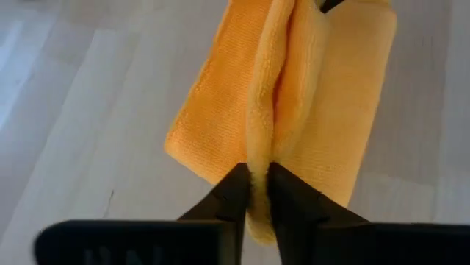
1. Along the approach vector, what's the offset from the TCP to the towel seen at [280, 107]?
10 mm.
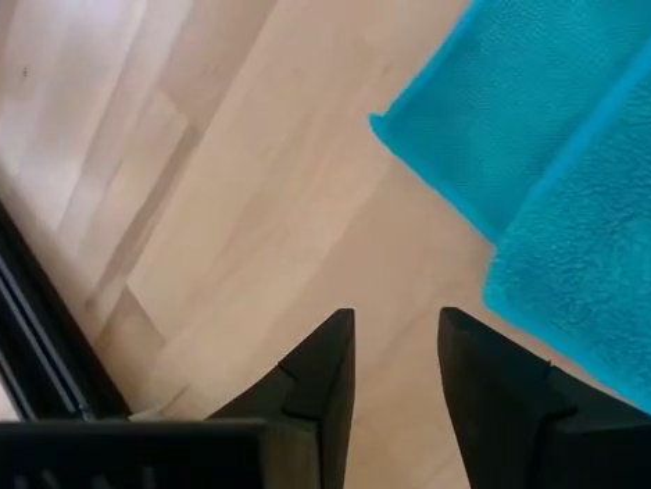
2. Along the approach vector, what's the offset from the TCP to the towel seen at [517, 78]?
67 mm.
